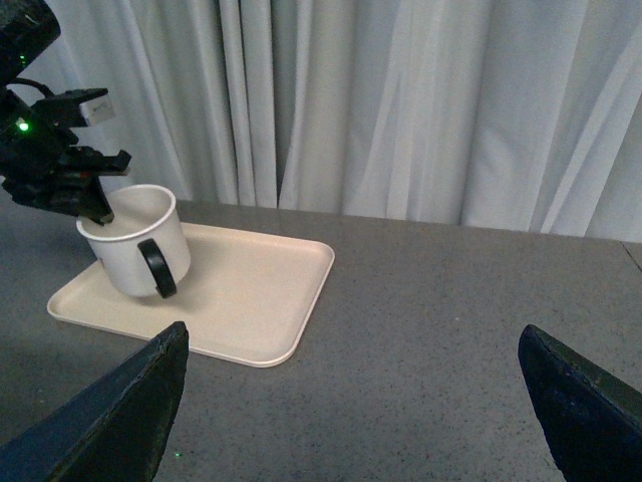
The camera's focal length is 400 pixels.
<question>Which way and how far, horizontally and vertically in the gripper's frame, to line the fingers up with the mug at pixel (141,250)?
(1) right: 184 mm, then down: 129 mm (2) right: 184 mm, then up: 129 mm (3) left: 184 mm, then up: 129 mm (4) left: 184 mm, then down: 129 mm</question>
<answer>(4) left: 184 mm, then down: 129 mm</answer>
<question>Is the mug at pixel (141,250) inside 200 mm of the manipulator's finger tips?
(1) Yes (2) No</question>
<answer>(2) No</answer>
